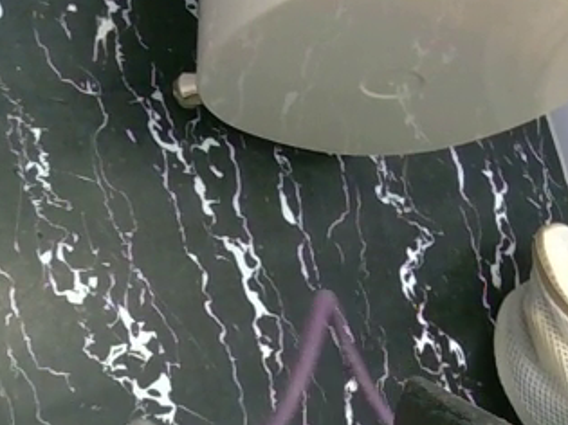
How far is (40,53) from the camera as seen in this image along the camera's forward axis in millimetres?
503

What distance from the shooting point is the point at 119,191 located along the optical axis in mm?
512

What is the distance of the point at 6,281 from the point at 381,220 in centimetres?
31.4

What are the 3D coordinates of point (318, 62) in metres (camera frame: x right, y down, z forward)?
(0.018, -0.086, 0.466)

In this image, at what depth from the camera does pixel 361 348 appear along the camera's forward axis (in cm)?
60.1

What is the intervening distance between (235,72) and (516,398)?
362 mm

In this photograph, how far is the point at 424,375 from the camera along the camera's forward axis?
2.071 ft

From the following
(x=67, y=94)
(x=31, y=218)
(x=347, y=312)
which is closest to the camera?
(x=31, y=218)

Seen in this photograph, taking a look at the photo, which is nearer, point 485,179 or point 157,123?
point 157,123

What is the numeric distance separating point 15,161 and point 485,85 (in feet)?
0.950

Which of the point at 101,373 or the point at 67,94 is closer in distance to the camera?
the point at 101,373

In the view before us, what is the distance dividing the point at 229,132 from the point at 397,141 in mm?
120

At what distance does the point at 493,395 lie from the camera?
2.207 feet

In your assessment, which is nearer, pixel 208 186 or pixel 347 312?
pixel 208 186

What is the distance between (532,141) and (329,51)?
1.299 feet

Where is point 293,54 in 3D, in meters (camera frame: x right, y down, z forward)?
(0.003, -0.088, 0.456)

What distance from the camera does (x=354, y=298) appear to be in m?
0.609

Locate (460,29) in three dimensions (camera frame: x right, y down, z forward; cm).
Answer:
(9.0, -9.4, 43.4)

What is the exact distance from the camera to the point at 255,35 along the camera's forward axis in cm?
43.6

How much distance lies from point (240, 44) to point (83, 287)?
6.93 inches

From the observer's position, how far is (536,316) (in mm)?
639

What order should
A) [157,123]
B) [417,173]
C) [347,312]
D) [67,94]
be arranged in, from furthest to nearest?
[417,173]
[347,312]
[157,123]
[67,94]

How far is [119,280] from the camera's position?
49.6 cm
